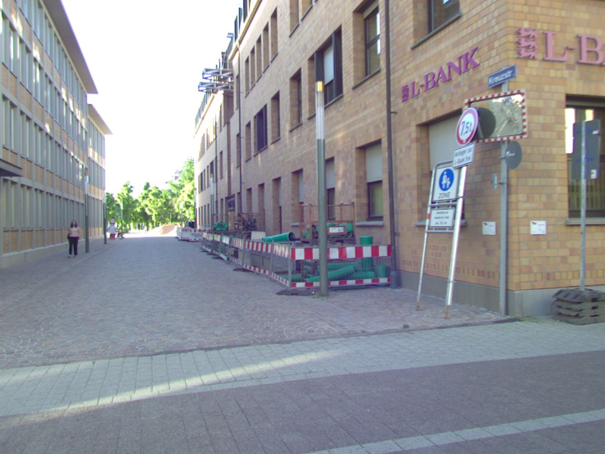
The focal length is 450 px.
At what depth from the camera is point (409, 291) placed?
10.3 metres

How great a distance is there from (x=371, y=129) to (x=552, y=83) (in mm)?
4785

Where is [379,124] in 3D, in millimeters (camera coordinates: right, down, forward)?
(1896, -2509, 11489)

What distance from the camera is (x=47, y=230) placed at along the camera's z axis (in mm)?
24200

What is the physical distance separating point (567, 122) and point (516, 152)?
56.8 inches

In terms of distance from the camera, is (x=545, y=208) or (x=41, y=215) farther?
(x=41, y=215)

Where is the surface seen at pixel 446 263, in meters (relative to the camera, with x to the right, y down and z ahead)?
(2.77, 0.68, 9.08)

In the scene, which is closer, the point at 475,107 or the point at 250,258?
the point at 475,107

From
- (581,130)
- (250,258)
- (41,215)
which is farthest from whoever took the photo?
(41,215)

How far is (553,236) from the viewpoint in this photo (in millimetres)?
7699

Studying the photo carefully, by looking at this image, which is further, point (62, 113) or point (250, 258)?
point (62, 113)

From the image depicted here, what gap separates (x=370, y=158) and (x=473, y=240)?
15.8ft

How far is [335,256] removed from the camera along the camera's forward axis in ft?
33.4

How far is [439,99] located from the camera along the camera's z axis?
9.15 m

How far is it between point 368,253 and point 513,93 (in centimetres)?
449

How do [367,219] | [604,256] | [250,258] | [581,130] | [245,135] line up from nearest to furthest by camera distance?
[581,130], [604,256], [367,219], [250,258], [245,135]

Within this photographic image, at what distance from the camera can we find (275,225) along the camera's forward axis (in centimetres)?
2132

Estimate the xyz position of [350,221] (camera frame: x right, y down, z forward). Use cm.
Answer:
(115, -14, 1128)

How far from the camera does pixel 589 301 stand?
715 cm

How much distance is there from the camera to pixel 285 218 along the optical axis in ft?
63.4

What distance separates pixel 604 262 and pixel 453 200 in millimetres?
2667

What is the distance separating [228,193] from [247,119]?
329 inches

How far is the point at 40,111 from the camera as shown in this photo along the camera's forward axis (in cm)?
2262
